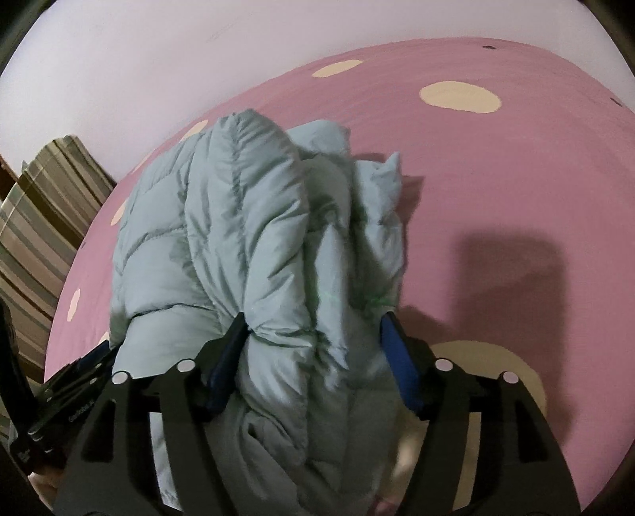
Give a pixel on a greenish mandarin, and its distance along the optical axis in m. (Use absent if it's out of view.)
absent
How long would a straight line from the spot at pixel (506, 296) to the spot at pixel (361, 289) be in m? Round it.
Approx. 0.08 m
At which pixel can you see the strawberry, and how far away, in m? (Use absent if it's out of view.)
absent
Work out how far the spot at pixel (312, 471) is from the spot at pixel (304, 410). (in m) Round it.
Approx. 0.03 m
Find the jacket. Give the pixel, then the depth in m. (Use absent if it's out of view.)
(246, 237), 0.11 m
